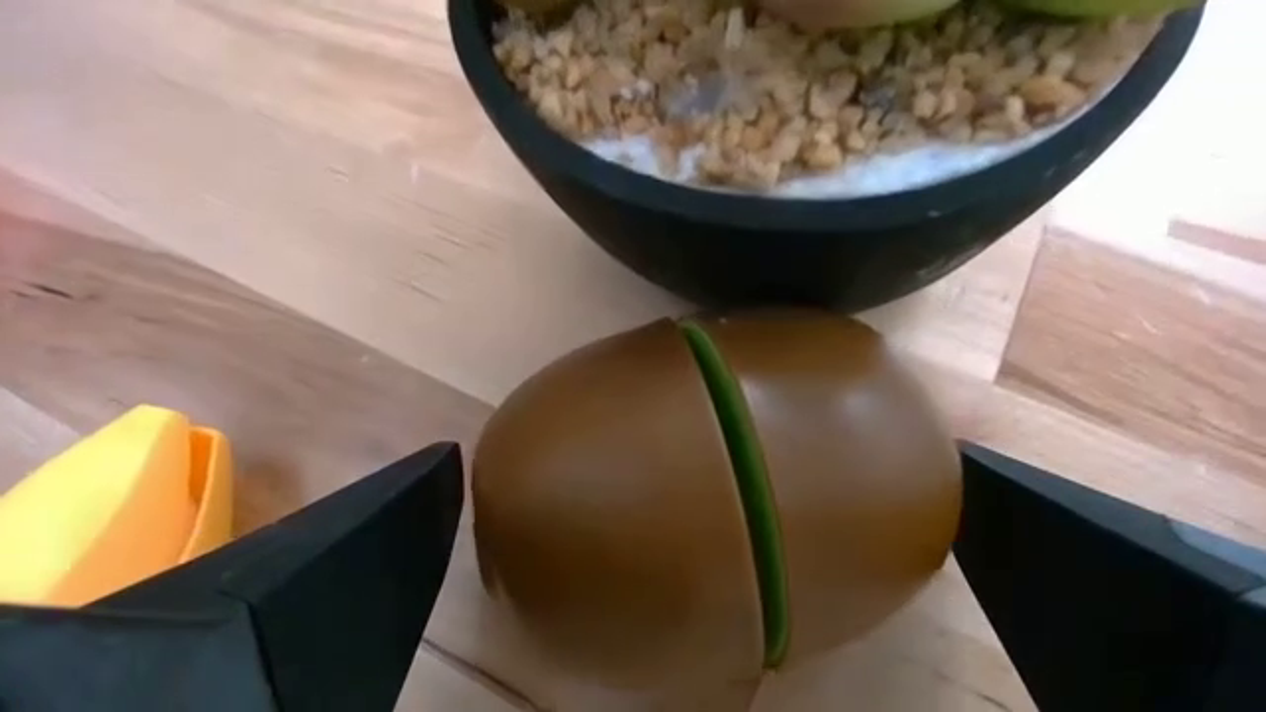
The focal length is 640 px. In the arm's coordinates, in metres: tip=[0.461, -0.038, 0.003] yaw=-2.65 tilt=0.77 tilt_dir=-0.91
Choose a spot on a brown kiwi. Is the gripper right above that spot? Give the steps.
Brown kiwi: pixel (717, 503)
Where the gripper would land: (709, 467)
Offset right in the image ≈ 0.004 m
Offset up in the image ≈ -0.012 m
Image right, in the arm's axes = (cos(yaw), sin(yaw)) = (cos(-2.65), sin(-2.65)) = (-0.882, -0.472)
Image up, in the arm's axes = (-sin(yaw), cos(yaw)) = (0.472, -0.882)
Move = offset right × image right + offset up × image up = 0.004 × (-0.882, -0.472) + (-0.012) × (0.472, -0.882) = (-0.009, 0.009) m
New position = tip + move = (0.461, -0.038) + (-0.009, 0.009) = (0.452, -0.029) m
Distance to move = √((-0.009)² + 0.009²) = 0.013 m
Lined up (within 0.02 m)? 0.013 < 0.02, so yes
